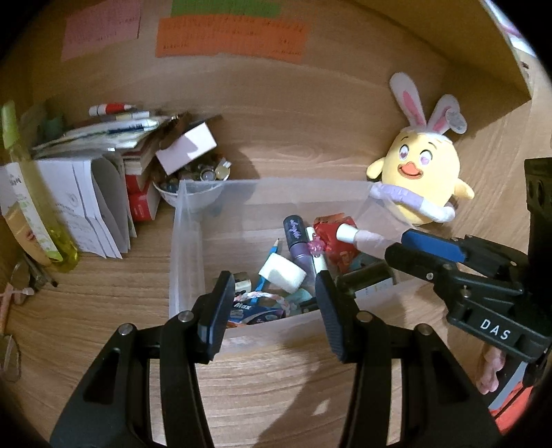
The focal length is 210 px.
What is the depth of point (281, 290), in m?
0.21
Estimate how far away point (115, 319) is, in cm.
15.3
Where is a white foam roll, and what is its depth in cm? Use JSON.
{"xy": [283, 273], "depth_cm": 18.8}
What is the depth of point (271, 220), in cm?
27.6
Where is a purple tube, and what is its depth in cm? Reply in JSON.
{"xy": [298, 244], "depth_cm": 23.8}
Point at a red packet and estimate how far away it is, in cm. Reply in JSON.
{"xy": [331, 233], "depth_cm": 25.7}
